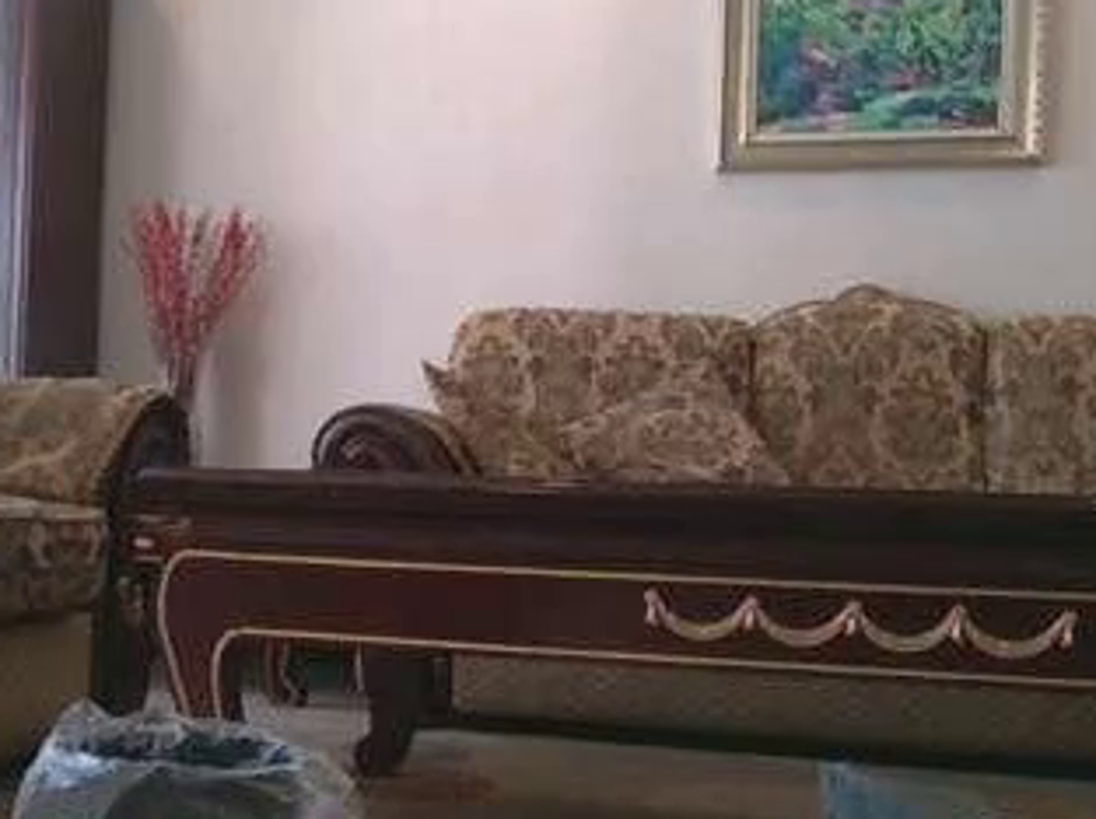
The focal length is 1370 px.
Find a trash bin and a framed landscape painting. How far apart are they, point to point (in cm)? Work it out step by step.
Trash bin: pixel (225, 803), depth ≈ 105.6 cm
Framed landscape painting: pixel (887, 33), depth ≈ 338.7 cm
Difference across the image ≈ 187.6 cm
Depth difference = 338.7 - 105.6 = 233.1 cm
Total distance = √(difference across the image² + depth difference²) = √(187.6² + 233.1²) = 299.2 cm
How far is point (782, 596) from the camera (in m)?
1.474
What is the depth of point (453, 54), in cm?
369.3
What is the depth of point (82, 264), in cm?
384.6
